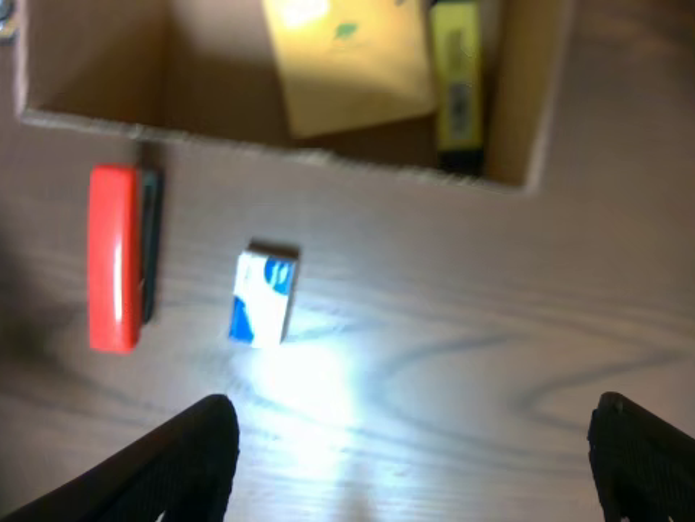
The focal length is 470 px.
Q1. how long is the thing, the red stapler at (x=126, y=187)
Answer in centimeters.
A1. Somewhere around 10.1 centimeters.

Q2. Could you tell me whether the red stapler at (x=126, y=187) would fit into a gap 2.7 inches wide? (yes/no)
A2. Yes

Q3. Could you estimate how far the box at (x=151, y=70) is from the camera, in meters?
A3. Close to 0.243 meters.

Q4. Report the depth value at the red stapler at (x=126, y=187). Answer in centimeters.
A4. Estimated at 23.0 centimeters.

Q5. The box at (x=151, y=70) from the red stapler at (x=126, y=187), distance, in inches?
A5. Approximately 2.6 inches.

